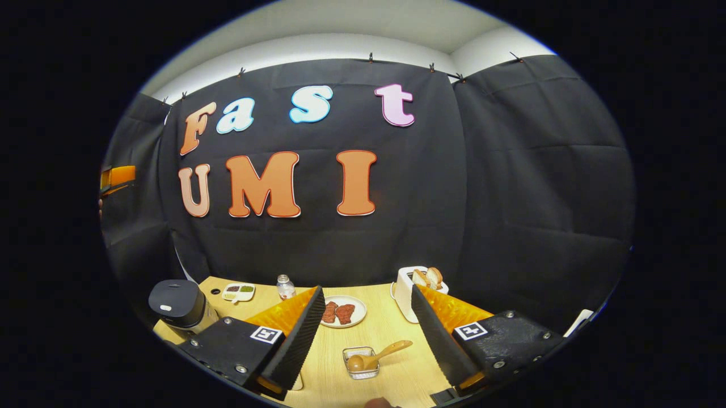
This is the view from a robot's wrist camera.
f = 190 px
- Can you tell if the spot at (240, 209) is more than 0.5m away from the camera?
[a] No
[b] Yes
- b
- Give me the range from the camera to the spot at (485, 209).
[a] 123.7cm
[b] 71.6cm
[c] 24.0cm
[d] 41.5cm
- b
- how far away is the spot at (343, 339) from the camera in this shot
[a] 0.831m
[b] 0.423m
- b
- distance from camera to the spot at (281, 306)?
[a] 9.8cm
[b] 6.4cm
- a
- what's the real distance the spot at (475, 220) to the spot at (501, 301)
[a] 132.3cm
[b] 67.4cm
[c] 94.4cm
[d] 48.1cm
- d
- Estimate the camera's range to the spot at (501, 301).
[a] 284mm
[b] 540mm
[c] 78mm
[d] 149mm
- b
